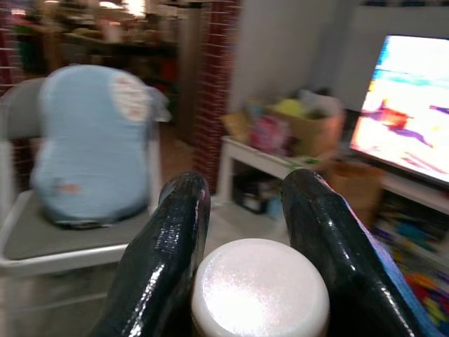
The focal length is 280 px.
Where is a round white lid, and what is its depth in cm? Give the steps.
Position in the image: (259, 292)
Edge pixels: (194, 287), (325, 287)
Apparent span = 325 − 194 = 131 px
Actual span ≈ 2.9 cm
Depth = focal length × actual span ÷ apparent span = 280 × 2.9 ÷ 131 = 6.2 cm
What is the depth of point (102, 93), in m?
0.838
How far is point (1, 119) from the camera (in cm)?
79.7
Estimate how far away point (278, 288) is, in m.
0.060
